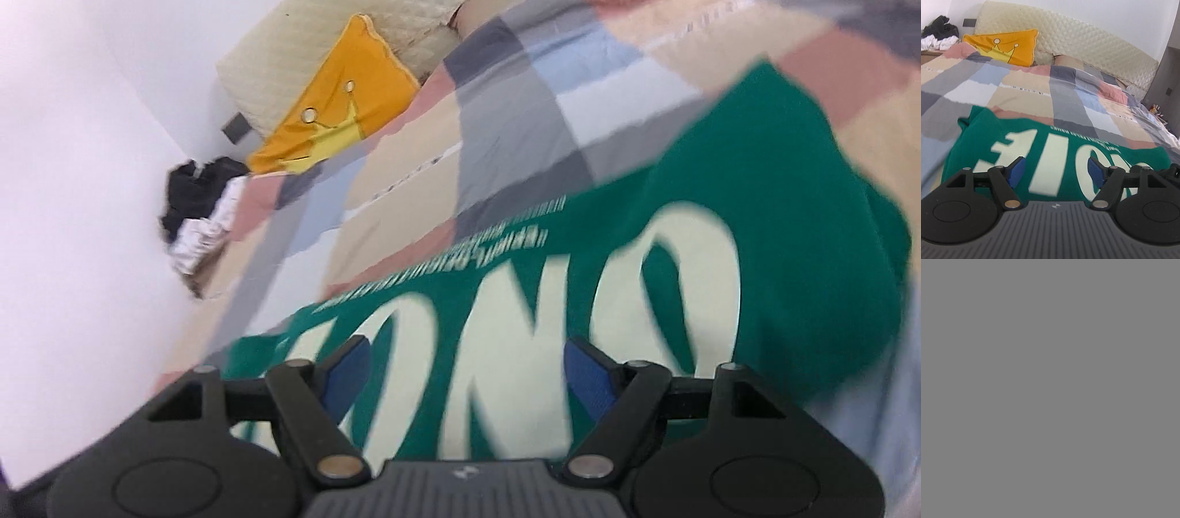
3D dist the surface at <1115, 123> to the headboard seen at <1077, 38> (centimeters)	83.1
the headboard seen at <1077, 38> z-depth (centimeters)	106.4
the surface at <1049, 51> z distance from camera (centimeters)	111.2
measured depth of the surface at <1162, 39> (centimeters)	102.9
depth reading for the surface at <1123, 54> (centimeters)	111.0
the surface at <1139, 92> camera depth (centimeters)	129.6
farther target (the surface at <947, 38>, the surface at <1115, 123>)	surface at <947, 38>
